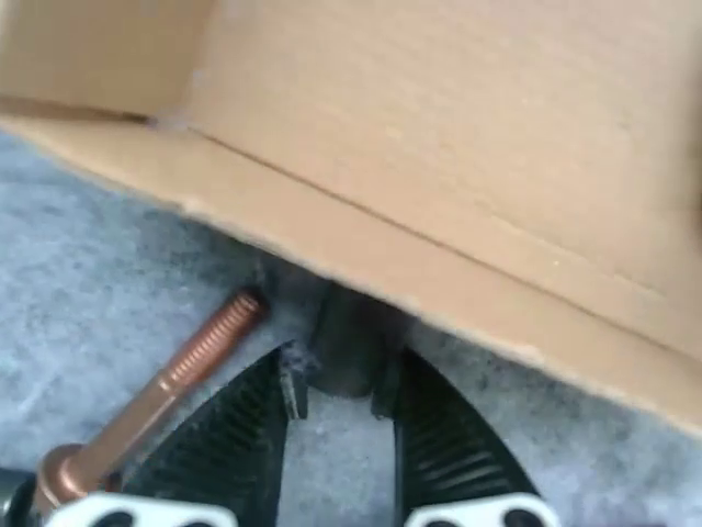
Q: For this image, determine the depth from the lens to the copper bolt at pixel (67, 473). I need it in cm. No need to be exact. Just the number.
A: 11
